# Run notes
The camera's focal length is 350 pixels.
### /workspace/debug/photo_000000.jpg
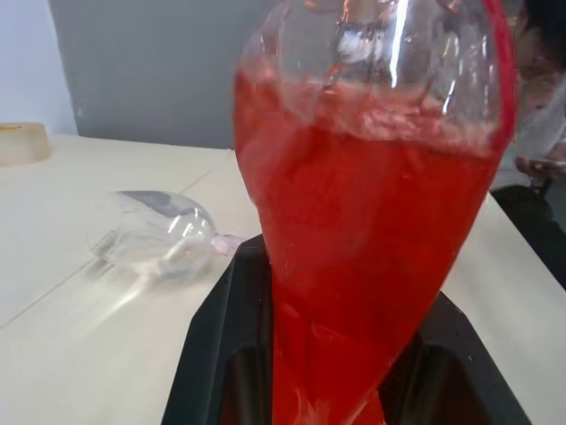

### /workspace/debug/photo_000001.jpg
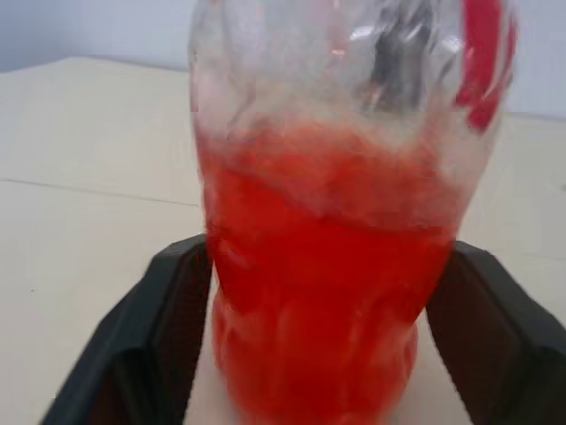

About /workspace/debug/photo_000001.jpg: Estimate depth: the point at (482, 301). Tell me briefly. Approximately 6.8 cm.
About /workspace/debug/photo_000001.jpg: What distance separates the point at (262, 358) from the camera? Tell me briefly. Close to 7.8 cm.
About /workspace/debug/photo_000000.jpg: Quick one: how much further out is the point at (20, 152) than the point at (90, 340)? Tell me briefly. Just about 30.5 cm.
